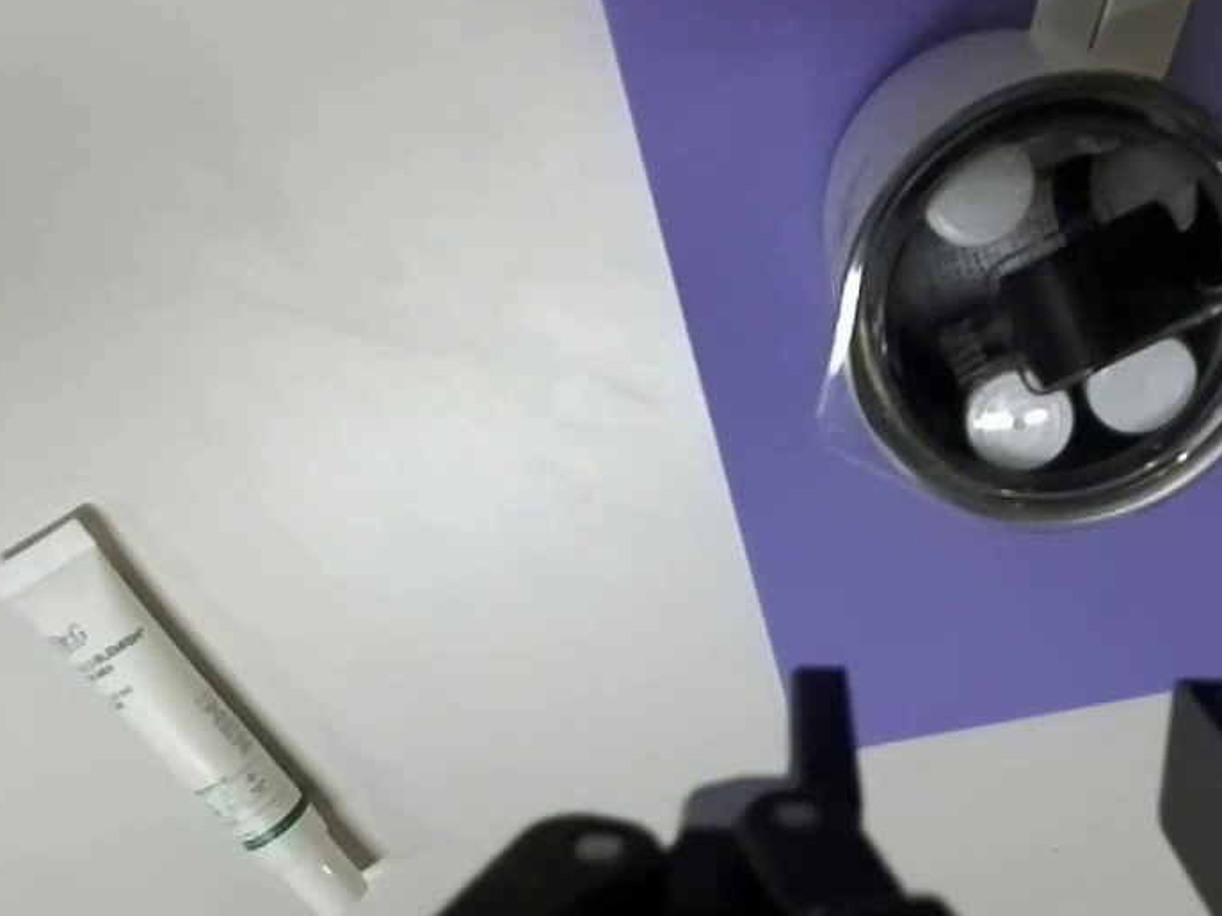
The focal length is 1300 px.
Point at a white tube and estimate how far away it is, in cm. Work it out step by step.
Location: (169, 701)
Endpoints: (27, 545), (362, 894)
Size in the image = sqrt((362 - 27)**2 + (894 - 545)**2) = 484 px
Physical size ~ 14.2 cm
Distance = focal length * physical size / size in the image = 1300 * 14.2 / 484 = 38.1 cm
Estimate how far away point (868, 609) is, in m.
0.381
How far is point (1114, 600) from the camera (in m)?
0.381
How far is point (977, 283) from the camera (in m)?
0.248
